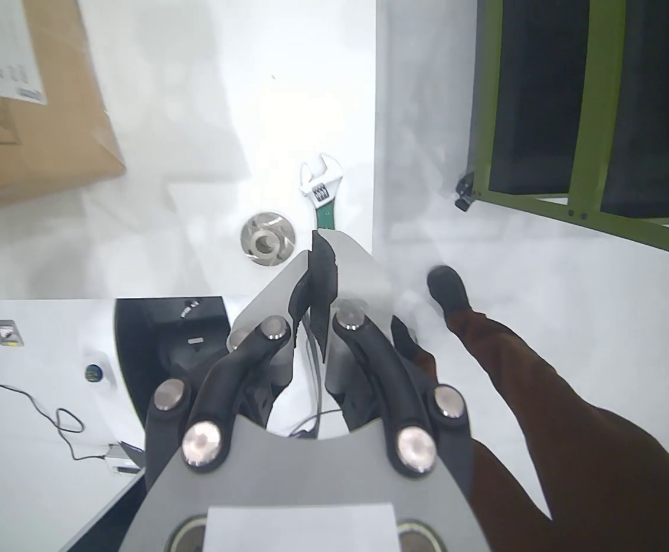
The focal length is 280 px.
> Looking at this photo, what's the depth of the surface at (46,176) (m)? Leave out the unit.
0.170
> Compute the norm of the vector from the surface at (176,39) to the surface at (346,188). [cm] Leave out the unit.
20.1
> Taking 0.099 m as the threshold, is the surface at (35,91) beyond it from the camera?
Yes.
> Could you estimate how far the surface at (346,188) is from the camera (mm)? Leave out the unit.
270
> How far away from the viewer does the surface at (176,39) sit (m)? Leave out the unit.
0.213
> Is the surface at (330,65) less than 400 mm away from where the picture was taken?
Yes.
